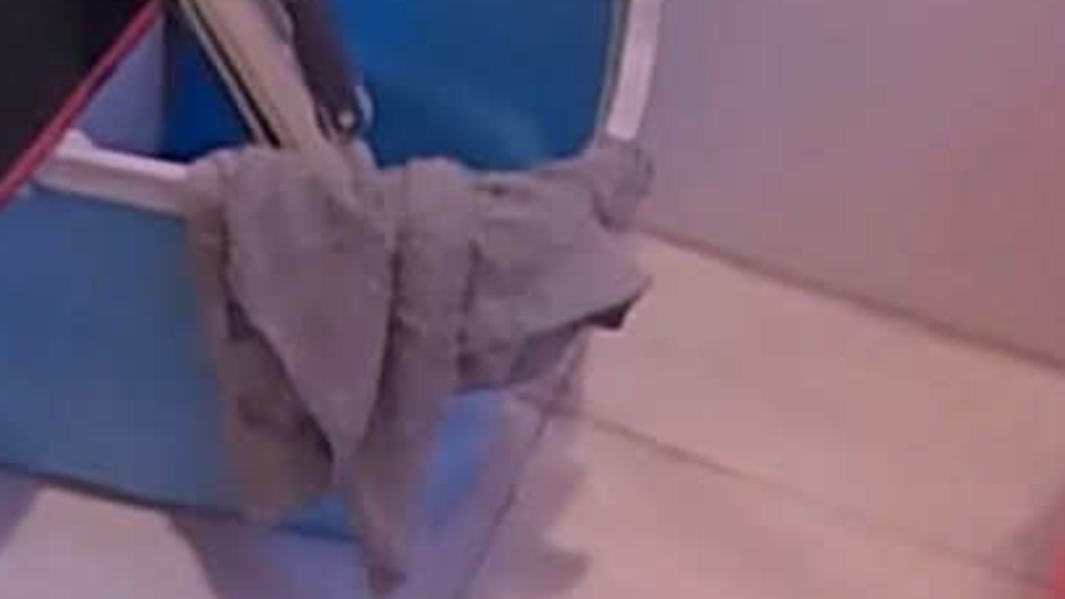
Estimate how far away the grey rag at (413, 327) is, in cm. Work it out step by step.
Edges: (199, 288), (648, 288)
Actual span ≈ 19.3 cm
Span in pixels = 648 - 199 = 449 px
Focal length ≈ 2010 px
Distance from the camera = focal length · actual span / span in pixels = 2010 · 19.3 / 449 = 86.4 cm
